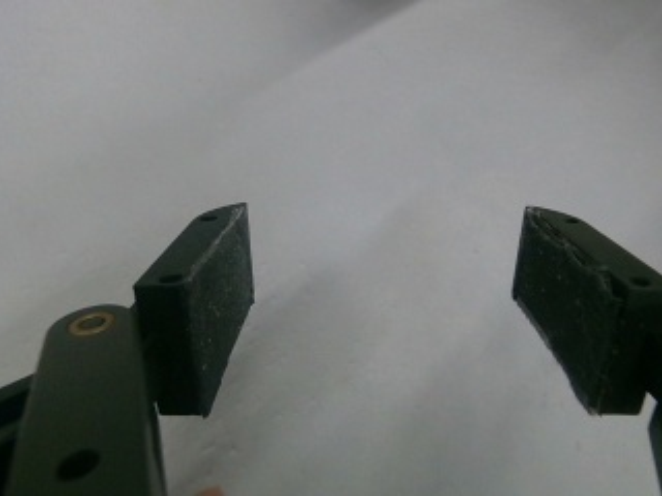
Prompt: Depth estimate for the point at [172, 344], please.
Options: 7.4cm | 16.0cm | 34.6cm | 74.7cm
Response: 7.4cm

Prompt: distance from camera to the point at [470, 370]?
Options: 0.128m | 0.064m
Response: 0.128m

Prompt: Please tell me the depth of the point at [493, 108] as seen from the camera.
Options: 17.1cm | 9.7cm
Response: 17.1cm

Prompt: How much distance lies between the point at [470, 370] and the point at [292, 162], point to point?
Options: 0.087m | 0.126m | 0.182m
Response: 0.087m

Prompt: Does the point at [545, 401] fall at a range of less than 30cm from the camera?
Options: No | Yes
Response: Yes

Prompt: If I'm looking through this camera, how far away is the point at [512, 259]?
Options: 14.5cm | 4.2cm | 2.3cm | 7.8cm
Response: 14.5cm

